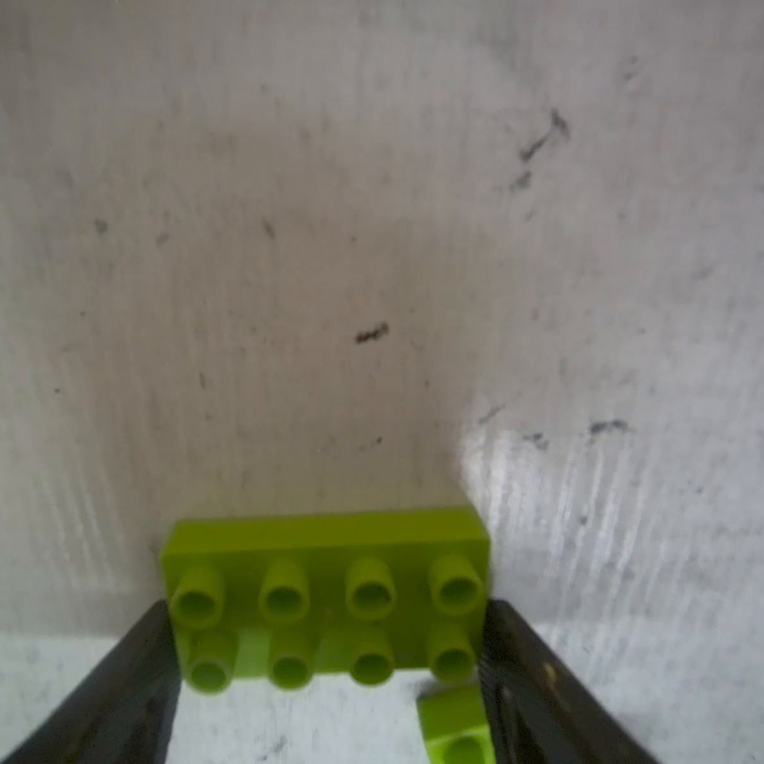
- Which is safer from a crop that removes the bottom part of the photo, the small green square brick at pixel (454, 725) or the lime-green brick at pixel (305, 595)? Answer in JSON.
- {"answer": "the lime-green brick"}
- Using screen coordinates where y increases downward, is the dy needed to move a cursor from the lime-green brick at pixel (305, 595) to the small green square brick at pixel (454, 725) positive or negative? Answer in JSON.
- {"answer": "positive"}
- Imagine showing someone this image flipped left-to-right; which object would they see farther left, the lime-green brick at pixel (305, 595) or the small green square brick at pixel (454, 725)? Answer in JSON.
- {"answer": "the small green square brick"}
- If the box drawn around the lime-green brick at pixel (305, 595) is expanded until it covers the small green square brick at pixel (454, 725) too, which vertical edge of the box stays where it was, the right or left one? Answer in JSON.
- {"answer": "left"}
